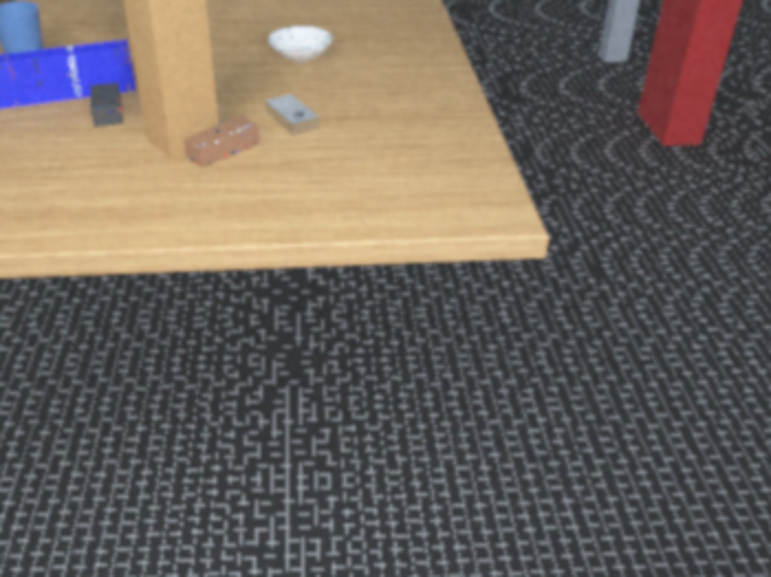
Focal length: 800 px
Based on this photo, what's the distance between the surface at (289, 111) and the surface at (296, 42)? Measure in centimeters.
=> 25
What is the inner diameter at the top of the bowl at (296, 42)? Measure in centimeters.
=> 9
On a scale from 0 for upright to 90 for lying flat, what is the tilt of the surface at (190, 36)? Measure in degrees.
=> 0
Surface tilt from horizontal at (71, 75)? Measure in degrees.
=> 90
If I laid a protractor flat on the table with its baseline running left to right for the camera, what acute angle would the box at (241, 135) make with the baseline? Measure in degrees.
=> 45
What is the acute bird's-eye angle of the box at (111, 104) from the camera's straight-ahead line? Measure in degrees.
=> 19
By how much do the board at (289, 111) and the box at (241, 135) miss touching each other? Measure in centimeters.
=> 5
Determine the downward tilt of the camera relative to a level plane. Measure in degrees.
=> 40
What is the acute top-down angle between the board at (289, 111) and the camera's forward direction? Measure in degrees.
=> 35
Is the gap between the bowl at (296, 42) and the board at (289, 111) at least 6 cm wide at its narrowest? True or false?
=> True
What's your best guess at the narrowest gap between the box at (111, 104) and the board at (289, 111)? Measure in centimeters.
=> 19
